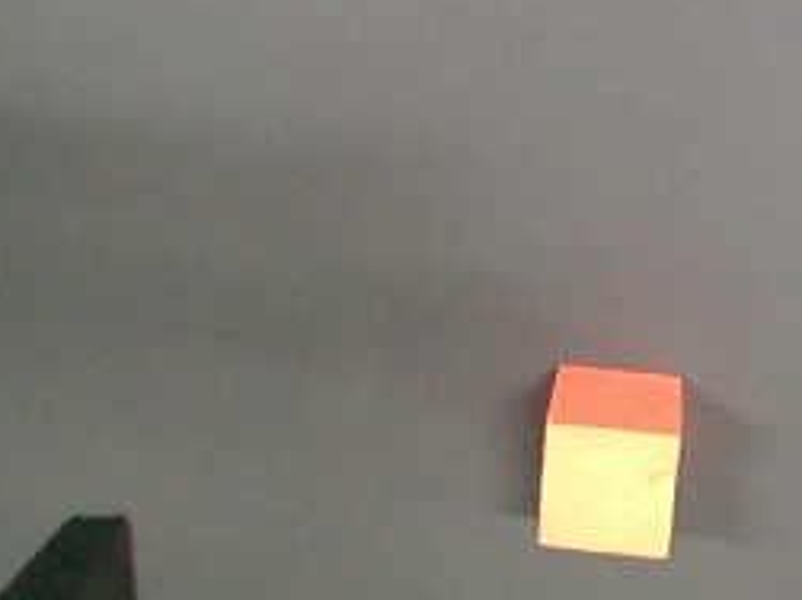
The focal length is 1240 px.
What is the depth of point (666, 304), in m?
0.596
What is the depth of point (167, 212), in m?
0.608
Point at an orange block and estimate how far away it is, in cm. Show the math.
Location: (615, 419)
Edges: (602, 550), (619, 372)
Size in pixels = sqrt((619 - 602)^2 + (550 - 372)^2) = 179 px
Real size: about 8.2 cm
Distance from the camera = focal length * real size / size in pixels = 1240 * 8.2 / 179 = 56.8 cm
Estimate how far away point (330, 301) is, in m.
0.611
